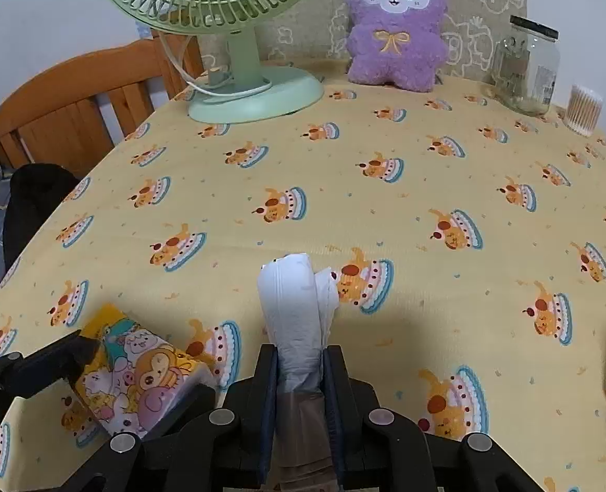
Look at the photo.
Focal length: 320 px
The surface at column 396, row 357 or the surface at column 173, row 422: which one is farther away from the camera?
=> surface at column 396, row 357
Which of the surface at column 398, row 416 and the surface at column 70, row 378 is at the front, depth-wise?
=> surface at column 398, row 416
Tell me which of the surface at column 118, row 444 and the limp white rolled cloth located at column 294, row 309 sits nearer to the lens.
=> surface at column 118, row 444
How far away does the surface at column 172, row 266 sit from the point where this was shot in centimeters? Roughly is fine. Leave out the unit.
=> 19
